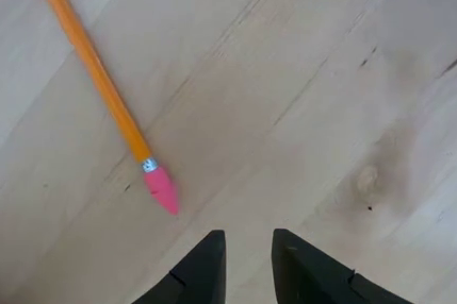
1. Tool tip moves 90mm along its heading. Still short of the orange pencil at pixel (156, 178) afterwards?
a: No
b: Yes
a
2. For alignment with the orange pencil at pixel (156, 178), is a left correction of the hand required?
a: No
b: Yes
b
